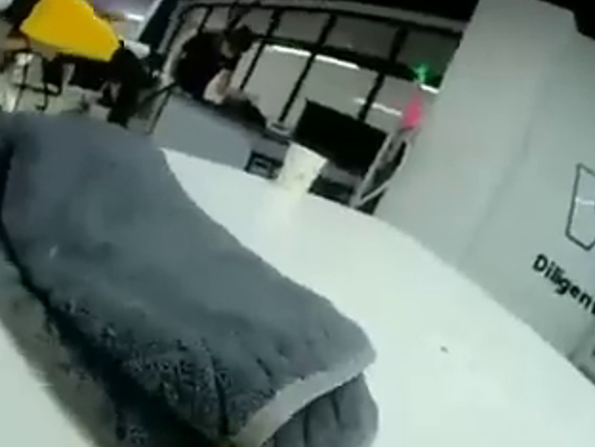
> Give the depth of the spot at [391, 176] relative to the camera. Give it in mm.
2709 mm or so.
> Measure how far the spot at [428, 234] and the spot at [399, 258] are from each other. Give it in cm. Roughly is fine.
I get 205 cm.
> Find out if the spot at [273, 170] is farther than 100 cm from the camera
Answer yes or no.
Yes.
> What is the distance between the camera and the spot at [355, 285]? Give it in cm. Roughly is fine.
The depth is 40 cm.
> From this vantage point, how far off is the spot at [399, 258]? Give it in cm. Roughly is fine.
About 67 cm.
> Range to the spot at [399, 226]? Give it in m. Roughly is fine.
That's 2.72 m.
